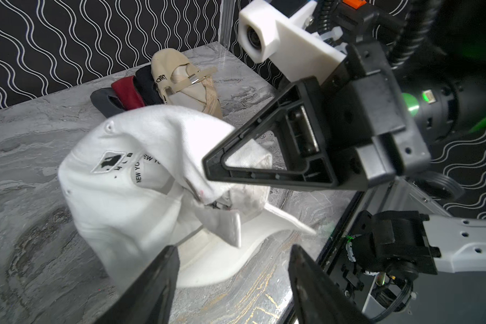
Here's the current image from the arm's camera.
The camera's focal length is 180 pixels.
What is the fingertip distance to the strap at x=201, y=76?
43.4 cm
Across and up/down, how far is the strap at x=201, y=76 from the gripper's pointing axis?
8.2 cm to the left, 4.5 cm up
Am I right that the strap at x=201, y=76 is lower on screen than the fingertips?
no
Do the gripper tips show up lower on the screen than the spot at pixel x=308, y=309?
no
